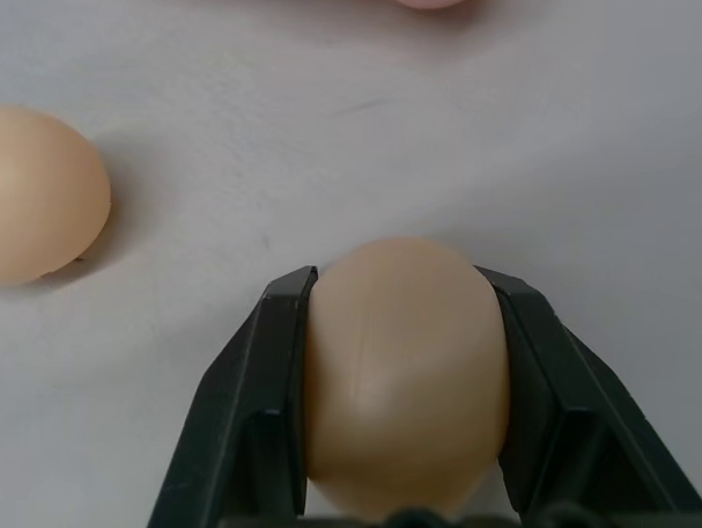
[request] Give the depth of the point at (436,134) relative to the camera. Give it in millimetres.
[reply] About 115 millimetres
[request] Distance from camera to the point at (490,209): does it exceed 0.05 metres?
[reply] Yes
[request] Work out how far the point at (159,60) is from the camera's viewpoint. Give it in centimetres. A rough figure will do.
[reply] About 13 centimetres
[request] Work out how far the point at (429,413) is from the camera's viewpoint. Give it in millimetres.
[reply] About 65 millimetres
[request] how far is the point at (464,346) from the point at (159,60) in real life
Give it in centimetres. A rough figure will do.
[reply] About 12 centimetres
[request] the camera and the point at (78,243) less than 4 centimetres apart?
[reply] No
